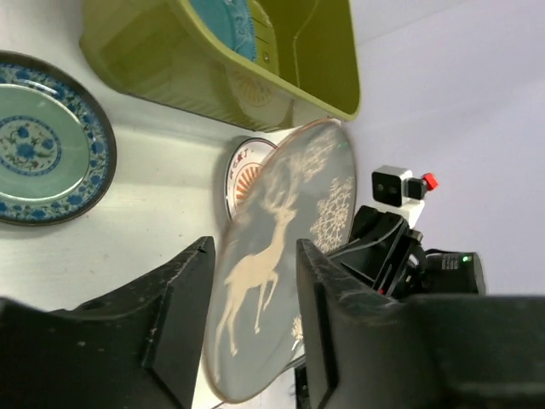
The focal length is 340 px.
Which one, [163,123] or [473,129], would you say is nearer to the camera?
[163,123]

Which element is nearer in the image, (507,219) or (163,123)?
(163,123)

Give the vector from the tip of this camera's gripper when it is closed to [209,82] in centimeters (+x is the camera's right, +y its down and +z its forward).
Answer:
(-5.2, -14.2, 18.4)

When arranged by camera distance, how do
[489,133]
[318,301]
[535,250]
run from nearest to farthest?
1. [318,301]
2. [535,250]
3. [489,133]

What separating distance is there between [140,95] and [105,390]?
0.37m

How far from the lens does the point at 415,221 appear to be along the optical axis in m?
0.38

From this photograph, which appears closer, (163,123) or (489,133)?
(163,123)

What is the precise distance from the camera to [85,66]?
0.35m

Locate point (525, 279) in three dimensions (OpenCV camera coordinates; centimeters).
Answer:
(54.8, 15.2, 69.6)

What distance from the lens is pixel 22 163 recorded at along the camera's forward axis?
289mm

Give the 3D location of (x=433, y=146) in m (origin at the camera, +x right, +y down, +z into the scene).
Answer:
(0.408, -0.150, 0.807)

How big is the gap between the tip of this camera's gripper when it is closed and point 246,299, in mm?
62

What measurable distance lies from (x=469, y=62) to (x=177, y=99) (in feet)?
2.37

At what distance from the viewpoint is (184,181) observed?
1.429ft

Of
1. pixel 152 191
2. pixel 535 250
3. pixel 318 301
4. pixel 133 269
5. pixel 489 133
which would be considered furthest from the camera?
pixel 489 133

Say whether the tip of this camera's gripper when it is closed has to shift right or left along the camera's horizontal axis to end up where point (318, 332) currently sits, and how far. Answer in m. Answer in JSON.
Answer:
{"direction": "right", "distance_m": 0.021}

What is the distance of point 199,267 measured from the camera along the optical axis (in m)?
0.13

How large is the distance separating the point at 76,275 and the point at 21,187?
0.09m

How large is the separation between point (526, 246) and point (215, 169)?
67.2 centimetres

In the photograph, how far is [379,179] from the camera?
396mm

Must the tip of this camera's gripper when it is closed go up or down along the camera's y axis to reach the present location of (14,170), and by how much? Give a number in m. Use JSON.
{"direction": "up", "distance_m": 0.048}

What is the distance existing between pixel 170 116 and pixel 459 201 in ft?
2.21

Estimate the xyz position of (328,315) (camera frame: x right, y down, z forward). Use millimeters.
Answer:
(16, 28, 86)

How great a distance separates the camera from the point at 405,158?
33.25 inches

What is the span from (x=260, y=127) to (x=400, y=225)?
0.882 ft

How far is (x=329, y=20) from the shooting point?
21.58 inches

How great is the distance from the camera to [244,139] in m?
0.55
